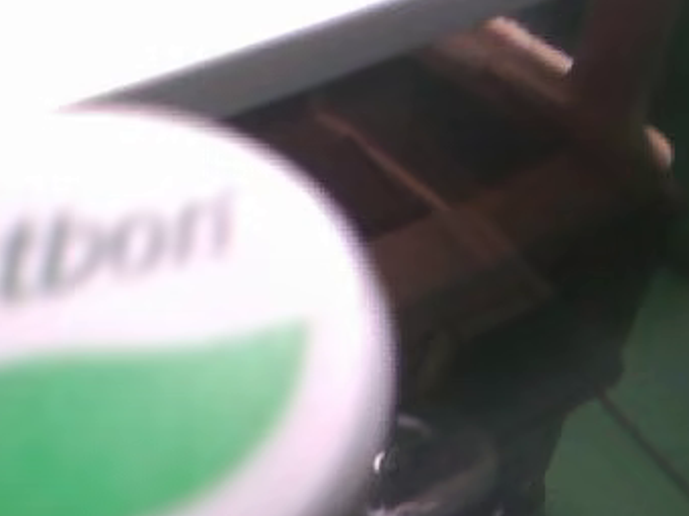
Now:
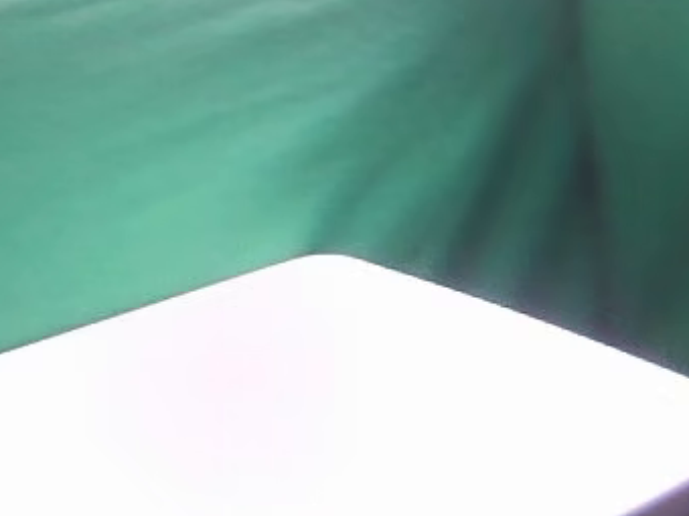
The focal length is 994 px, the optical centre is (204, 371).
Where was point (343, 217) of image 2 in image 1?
out of view
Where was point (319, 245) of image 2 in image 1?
out of view
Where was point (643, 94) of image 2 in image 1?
out of view
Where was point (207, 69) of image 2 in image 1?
out of view
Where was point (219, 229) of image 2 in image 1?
out of view
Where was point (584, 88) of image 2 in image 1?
out of view
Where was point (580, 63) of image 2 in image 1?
out of view
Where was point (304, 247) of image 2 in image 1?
out of view
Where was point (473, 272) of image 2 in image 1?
out of view
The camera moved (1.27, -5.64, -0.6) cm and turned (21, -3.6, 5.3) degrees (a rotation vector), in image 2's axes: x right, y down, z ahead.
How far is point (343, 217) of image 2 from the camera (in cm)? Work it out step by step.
In image 1: out of view, so can't triangulate
Depth: about 60.0 cm
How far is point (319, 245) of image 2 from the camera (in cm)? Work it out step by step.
In image 1: out of view, so can't triangulate
Depth: about 59.6 cm
